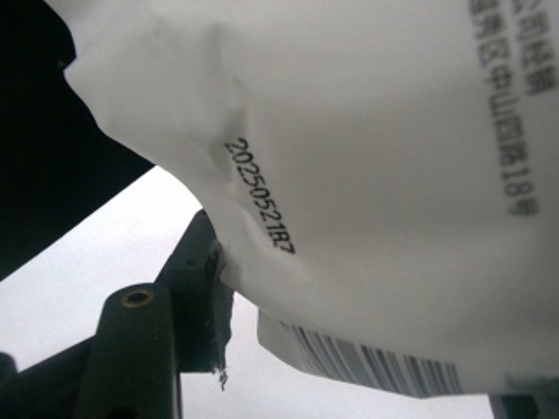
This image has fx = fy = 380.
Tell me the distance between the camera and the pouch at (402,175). 2.2 inches
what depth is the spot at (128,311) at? 2.6 inches
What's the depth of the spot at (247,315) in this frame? 9.0 inches
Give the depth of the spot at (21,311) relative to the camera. 12.0 inches
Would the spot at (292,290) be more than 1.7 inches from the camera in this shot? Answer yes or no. Yes
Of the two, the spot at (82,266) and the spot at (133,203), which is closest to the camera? The spot at (82,266)
